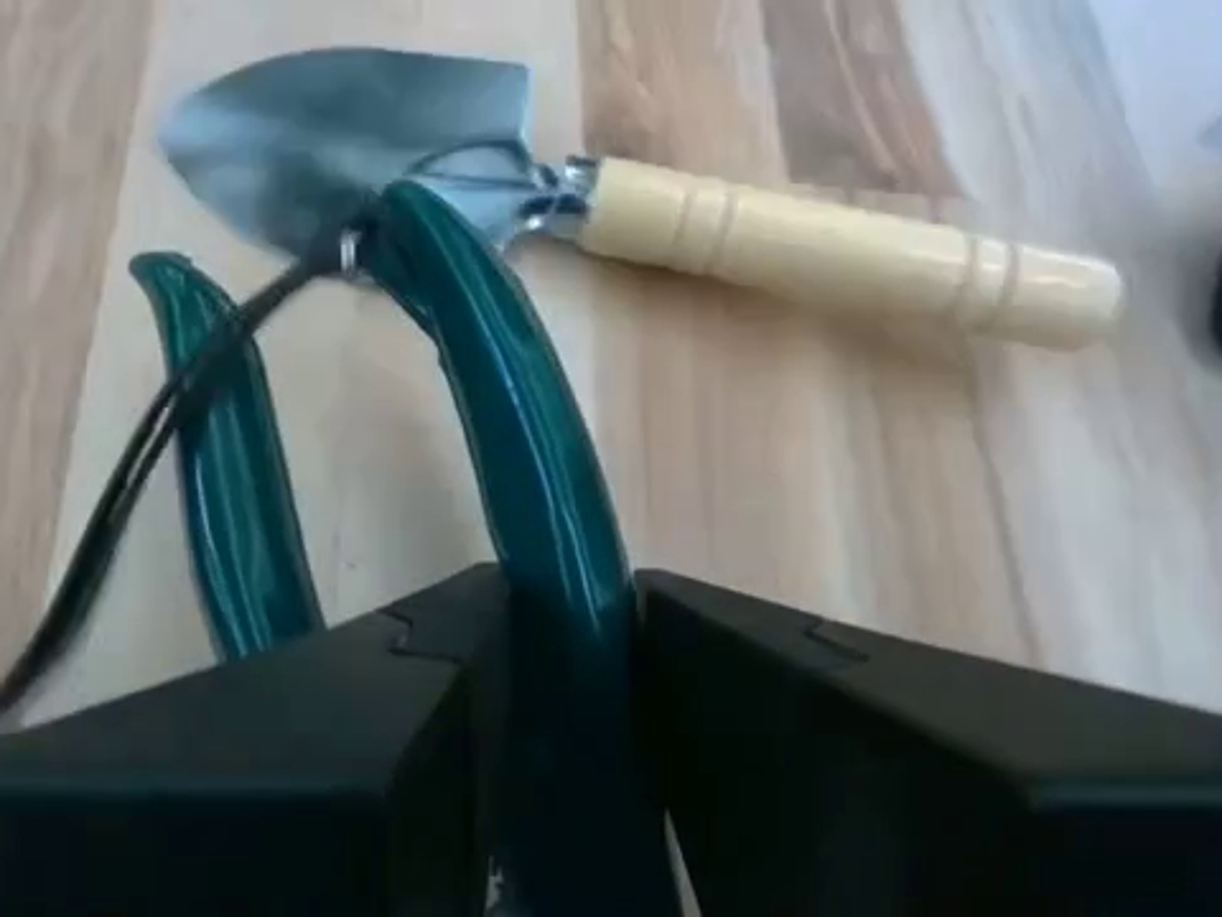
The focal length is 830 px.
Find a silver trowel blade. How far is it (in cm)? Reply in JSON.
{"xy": [322, 123], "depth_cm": 15.3}
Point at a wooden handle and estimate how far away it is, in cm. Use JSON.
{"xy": [846, 258], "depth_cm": 14.8}
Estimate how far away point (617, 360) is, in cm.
15.1
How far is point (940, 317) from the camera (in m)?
0.154
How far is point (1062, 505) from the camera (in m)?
0.153
